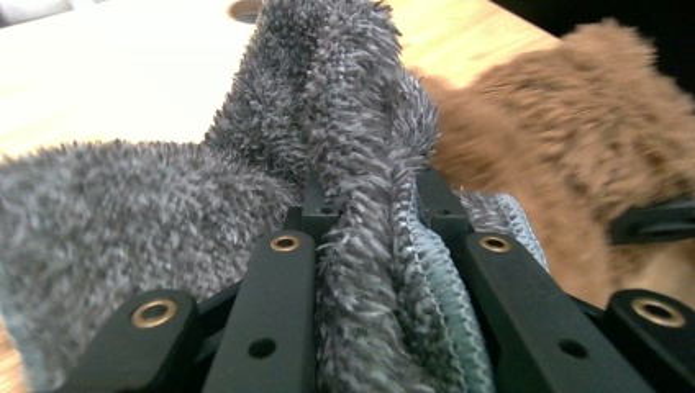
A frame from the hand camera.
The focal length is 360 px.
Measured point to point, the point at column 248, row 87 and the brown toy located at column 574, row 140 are 13.9 centimetres apart.
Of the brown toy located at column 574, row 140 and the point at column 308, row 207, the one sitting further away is the brown toy located at column 574, row 140.
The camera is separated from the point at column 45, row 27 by 31.4 centimetres.
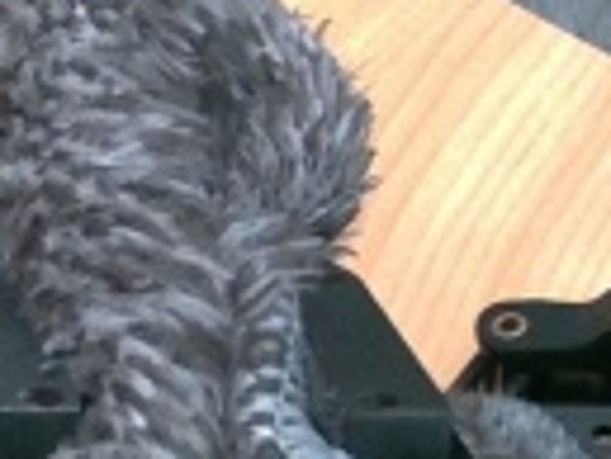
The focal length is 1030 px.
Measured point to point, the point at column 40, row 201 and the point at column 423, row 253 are 18.4 centimetres apart.
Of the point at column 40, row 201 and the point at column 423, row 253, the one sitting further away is the point at column 423, row 253.
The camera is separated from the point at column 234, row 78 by 11.4 centimetres.
